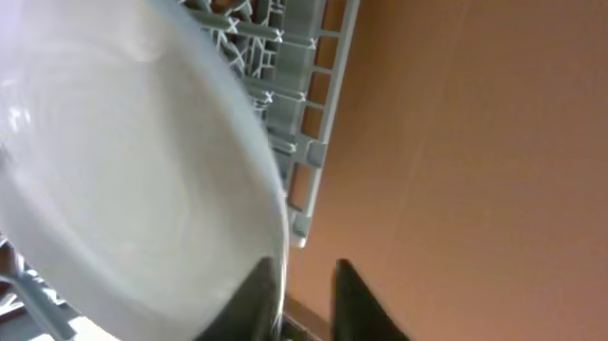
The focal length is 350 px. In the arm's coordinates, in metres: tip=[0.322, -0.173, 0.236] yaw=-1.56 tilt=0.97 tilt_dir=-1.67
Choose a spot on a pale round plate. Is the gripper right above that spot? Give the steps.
Pale round plate: at (74, 166)
Going straight down, the gripper lands at: (74, 145)
Gap right in the picture ≈ -0.002 m
Gap up in the picture ≈ -0.011 m
Picture right, in the arm's axes = (cos(yaw), sin(yaw)) = (cos(-1.56), sin(-1.56)) = (0.011, -1.000)
Picture up, in the arm's axes = (-sin(yaw), cos(yaw)) = (1.000, 0.011)
Move = gap right × picture right + gap up × picture up = -0.002 × (0.011, -1.000) + (-0.011) × (1.000, 0.011) = (-0.011, 0.002) m
Goal = tip + move = (0.322, -0.173) + (-0.011, 0.002) = (0.311, -0.171) m
Distance to move = √((-0.011)² + 0.002²) = 0.011 m
Lined up (within 0.02 m)? 0.011 < 0.02, so yes
